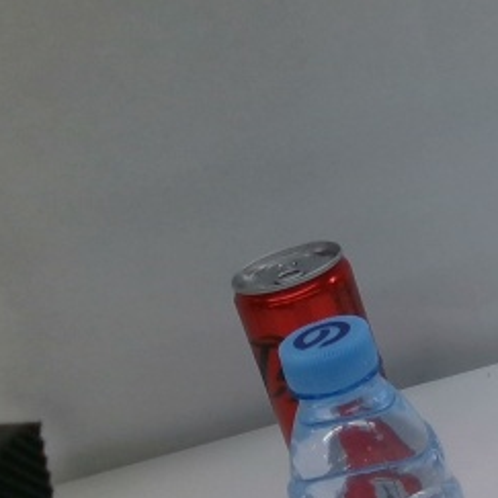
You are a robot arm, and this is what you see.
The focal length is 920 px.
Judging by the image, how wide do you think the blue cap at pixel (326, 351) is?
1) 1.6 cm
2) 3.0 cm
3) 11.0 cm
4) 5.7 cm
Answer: 2
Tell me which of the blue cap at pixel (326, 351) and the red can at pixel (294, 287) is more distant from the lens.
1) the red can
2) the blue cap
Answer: 1
